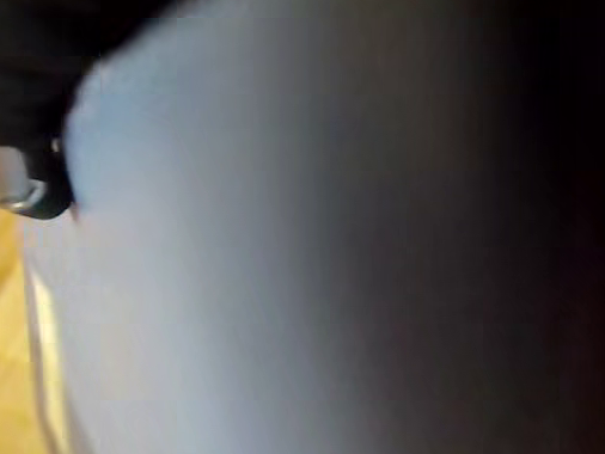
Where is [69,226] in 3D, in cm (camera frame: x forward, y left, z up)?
(10.4, 6.4, 0.0)

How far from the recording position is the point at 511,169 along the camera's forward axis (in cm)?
4.1

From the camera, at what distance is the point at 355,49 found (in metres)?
0.035

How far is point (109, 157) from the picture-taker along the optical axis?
67mm

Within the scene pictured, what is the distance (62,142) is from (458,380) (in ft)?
0.258

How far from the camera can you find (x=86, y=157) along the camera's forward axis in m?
0.074

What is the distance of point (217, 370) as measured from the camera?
0.168 feet

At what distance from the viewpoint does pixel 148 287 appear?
0.053 m

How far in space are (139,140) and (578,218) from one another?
0.060 meters

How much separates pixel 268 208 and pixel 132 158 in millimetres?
28

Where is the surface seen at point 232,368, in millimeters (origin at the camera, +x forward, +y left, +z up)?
(50, 10, -20)

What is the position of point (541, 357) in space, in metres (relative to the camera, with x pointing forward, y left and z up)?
(0.052, -0.036, -0.020)

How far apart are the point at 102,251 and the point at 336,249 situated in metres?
0.044

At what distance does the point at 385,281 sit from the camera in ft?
0.153

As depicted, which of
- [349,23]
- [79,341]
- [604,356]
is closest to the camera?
[349,23]

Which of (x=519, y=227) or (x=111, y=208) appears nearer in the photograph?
(x=519, y=227)

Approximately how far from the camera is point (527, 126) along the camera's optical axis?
4.0 centimetres

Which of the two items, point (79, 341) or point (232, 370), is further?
point (79, 341)

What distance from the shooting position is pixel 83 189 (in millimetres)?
86

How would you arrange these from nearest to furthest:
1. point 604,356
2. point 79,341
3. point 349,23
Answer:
1. point 349,23
2. point 604,356
3. point 79,341

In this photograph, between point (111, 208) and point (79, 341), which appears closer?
point (111, 208)
